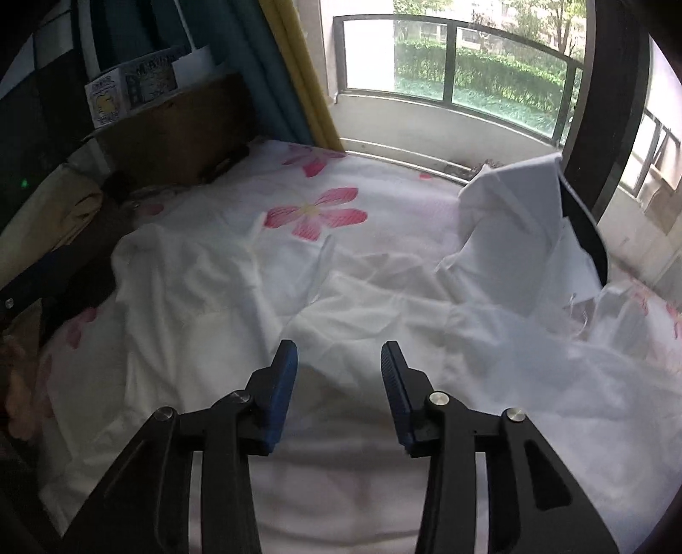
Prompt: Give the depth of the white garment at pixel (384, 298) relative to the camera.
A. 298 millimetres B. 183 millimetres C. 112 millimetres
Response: B. 183 millimetres

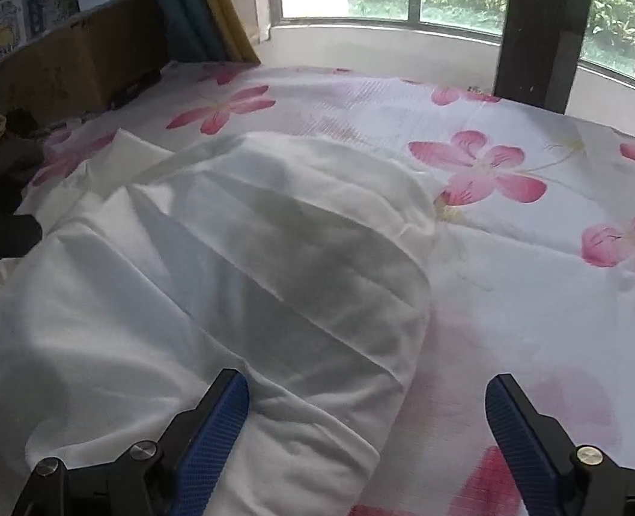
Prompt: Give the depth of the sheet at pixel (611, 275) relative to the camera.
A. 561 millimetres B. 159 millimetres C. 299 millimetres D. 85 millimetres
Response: B. 159 millimetres

